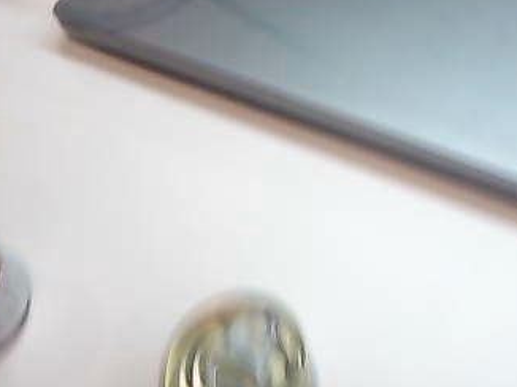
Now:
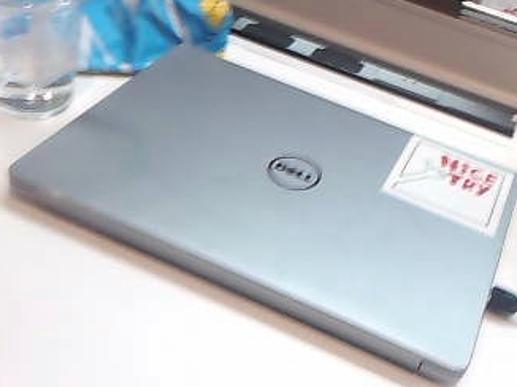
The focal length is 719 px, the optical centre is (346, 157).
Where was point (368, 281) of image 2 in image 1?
[469, 92]
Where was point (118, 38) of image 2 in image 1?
out of view
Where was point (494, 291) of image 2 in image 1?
out of view
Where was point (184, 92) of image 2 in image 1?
out of view
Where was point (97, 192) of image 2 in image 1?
[145, 23]
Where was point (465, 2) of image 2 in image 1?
out of view
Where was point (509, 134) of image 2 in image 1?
out of view
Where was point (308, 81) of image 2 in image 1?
out of view
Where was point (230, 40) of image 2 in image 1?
out of view
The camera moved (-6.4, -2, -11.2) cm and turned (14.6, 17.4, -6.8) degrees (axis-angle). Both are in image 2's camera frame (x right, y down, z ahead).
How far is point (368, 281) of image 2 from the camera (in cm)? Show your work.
Same point in image 1: (469, 92)
Lens distortion: small
Corrected for the turn = (469, 92) rotated by (-14.6, -17.4, 6.8) degrees = (244, 279)
Parallax in x = 244 - 368 = -124 px
Pixels from centre = 244 - 346 = -102 px
Depth = (focal length * move right - pixels from centre * move ahead) / parallax = (719 * (-6.4) - (-102) * (-11.2)) / (-124) = (-4601.6 - 1142.4) / (-124) = -5744 / (-124) = 46.3 cm
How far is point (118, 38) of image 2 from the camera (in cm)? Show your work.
Same point in image 1: out of view, so can't triangulate
Estimated depth: about 64.2 cm
